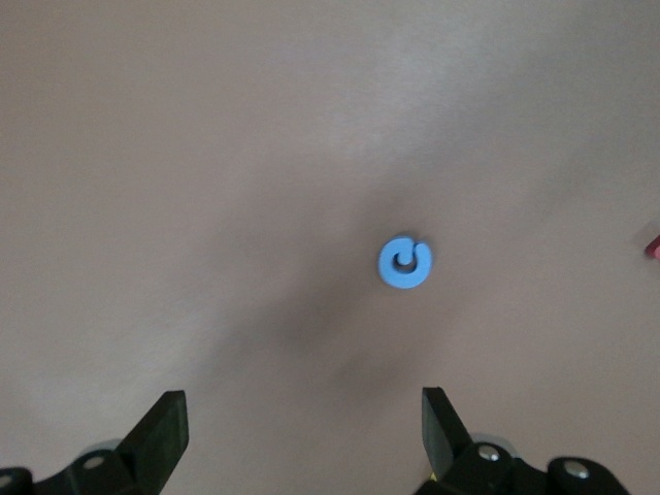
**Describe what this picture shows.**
A small blue curled piece lies on a plain greyish-beige surface, with two black gripper fingers at the bottom and a bit of a red or pink object at the right edge.

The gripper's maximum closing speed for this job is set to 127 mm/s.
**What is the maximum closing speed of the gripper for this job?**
The maximum closing speed is 127 mm/s.

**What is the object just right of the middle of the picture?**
It is a small blue curled piece that looks like a letter.

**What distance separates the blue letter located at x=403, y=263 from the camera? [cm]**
Approximately 24.6cm

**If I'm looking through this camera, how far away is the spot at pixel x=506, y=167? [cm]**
Approximately 23.7cm

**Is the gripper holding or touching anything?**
No, the gripper is open and doesn't appear to be holding anything.

